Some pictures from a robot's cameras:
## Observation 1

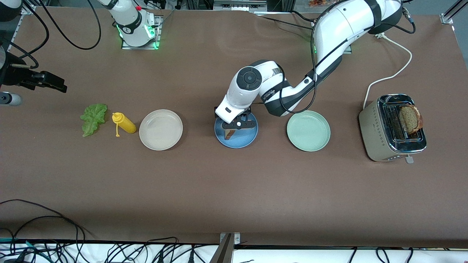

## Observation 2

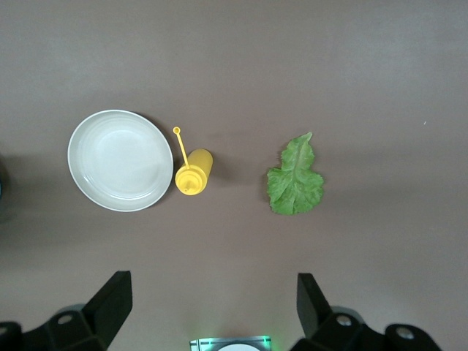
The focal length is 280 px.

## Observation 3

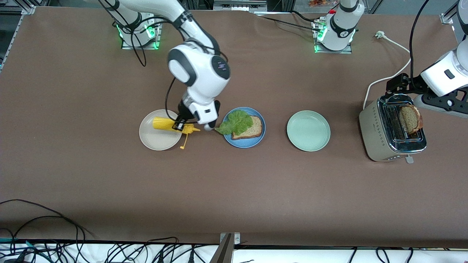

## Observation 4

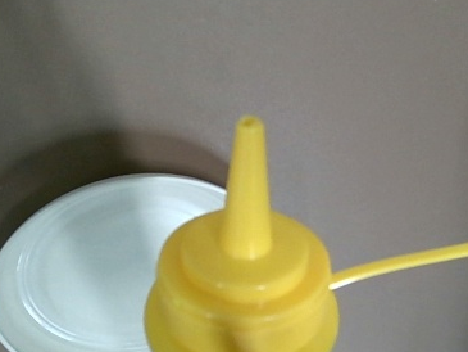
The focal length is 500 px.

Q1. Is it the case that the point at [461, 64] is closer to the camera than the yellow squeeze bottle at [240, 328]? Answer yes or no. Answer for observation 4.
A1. No.

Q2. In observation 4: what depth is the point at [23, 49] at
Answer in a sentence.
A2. It's roughly 27.0 cm from the lens.

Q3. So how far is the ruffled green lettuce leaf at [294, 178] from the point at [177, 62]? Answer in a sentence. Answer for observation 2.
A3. They're about 30.7 cm apart.

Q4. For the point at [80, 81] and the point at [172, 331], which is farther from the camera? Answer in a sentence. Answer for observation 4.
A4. The point at [80, 81] lies farther out.

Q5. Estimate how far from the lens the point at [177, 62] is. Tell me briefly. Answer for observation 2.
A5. Approximately 50.9 cm.

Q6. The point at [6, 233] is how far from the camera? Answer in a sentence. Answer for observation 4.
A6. The point at [6, 233] sits about 32.3 cm away.

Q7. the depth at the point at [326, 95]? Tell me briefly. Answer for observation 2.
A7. 52.8 cm from the camera.

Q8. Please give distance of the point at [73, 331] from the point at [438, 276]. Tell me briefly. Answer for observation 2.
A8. ~77.3 cm

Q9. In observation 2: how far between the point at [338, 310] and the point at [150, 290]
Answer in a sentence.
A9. It comes to 43.9 cm.

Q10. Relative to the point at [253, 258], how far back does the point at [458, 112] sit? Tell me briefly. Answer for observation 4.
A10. Roughly 26.3 cm farther from the camera.

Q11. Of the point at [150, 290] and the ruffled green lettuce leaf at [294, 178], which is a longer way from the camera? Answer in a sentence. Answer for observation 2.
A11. The point at [150, 290] lies farther out.

